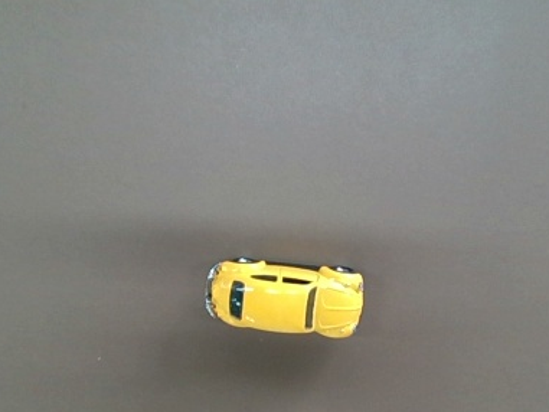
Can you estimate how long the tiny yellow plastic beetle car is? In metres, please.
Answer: 0.108
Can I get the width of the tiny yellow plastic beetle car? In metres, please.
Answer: 0.046
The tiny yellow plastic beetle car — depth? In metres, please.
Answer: 0.370
